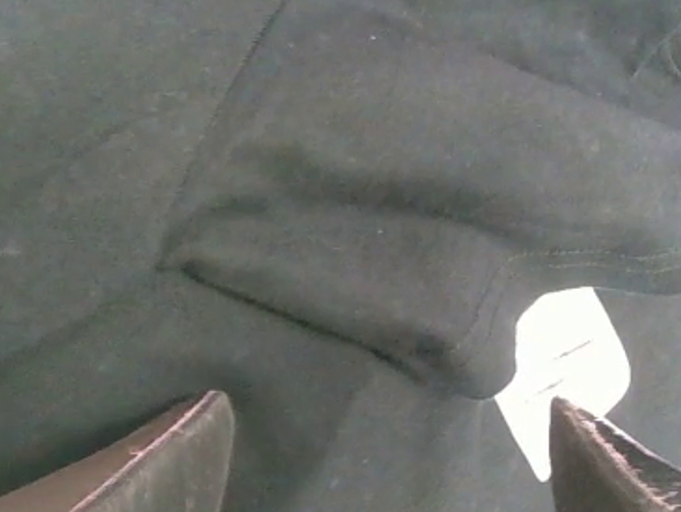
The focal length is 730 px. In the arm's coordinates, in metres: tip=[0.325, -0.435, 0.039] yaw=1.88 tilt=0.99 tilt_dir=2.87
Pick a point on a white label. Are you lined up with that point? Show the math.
White label: at (570, 352)
Going straight down, the gripper lands at: (316, 388)
Gap right in the image ~ 0.095 m
Gap up in the image ~ -0.001 m
Image right, in the arm's axes = (cos(yaw), sin(yaw)) = (cos(1.88), sin(1.88)) = (-0.304, 0.953)
Image up, in the arm's axes = (-sin(yaw), cos(yaw)) = (-0.953, -0.304)
Move = gap right * image right + gap up * image up = 0.095 * (-0.304, 0.953) + (-0.001) * (-0.953, -0.304) = (-0.028, 0.091) m
Target = tip + move = (0.325, -0.435) + (-0.028, 0.091) = (0.297, -0.344) m
Length of the move = sqrt((-0.028)**2 + 0.091**2) = 0.095 m
Lined up (within 0.02 m)? 0.095 >= 0.02, so no
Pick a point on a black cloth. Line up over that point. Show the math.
Black cloth: at (248, 116)
Going straight down, the gripper lands at: (316, 388)
Gap right in the image ~ -0.018 m
Gap up in the image ~ 0.059 m
Image right, in the arm's axes = (cos(yaw), sin(yaw)) = (cos(1.88), sin(1.88)) = (-0.304, 0.953)
Image up, in the arm's axes = (-sin(yaw), cos(yaw)) = (-0.953, -0.304)
Move = gap right * image right + gap up * image up = -0.018 * (-0.304, 0.953) + 0.059 * (-0.953, -0.304) = (-0.051, -0.035) m
Target = tip + move = (0.325, -0.435) + (-0.051, -0.035) = (0.274, -0.470) m
Length of the move = sqrt((-0.051)**2 + (-0.035)**2) = 0.062 m
Lined up to begin with (within 0.02 m)? 0.062 >= 0.02, so no
